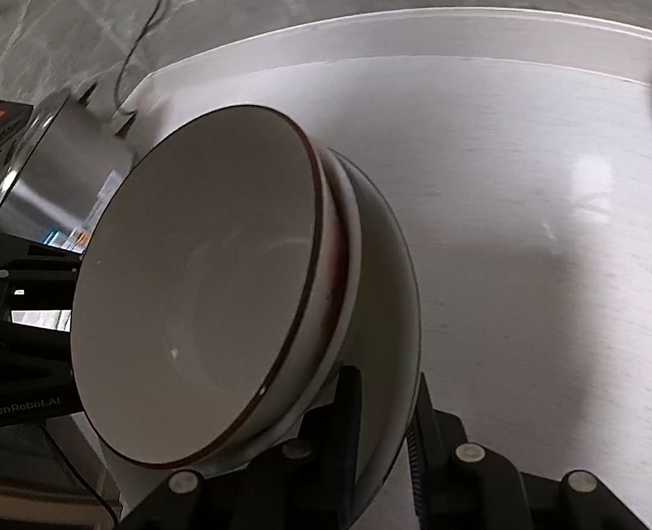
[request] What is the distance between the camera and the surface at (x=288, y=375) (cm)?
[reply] 8.8 cm.
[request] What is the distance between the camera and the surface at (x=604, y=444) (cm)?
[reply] 15.7 cm.
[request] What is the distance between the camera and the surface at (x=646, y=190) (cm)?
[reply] 20.8 cm.
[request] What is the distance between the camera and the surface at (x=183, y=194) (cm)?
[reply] 15.0 cm.
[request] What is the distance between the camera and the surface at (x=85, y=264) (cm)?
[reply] 14.7 cm.
